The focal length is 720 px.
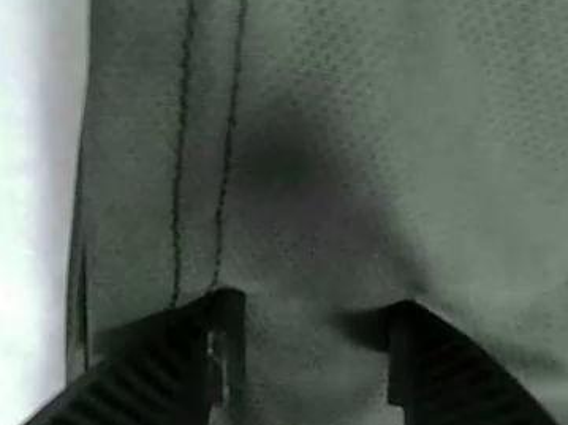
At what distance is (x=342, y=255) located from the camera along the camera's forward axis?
4.73 inches

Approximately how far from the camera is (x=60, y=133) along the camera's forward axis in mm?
113

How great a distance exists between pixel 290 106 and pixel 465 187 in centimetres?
3.3

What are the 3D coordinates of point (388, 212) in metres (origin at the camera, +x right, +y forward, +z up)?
(0.017, 0.118, 0.000)

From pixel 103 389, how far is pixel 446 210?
60 millimetres

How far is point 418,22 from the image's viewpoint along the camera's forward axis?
10.1 centimetres

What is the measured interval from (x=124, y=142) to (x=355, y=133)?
0.114ft

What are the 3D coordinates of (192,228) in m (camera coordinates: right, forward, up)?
(-0.015, 0.116, -0.003)

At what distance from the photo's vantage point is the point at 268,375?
5.31 inches

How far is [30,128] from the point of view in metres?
0.113

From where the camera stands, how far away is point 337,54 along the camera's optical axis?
9.9cm

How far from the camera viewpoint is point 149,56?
102 millimetres

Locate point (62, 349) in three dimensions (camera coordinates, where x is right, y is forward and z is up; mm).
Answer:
(-43, 141, -27)

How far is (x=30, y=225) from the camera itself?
0.405 feet

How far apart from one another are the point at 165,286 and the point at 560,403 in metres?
0.084

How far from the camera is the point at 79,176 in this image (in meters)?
0.114

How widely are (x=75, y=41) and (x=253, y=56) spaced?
0.088 feet
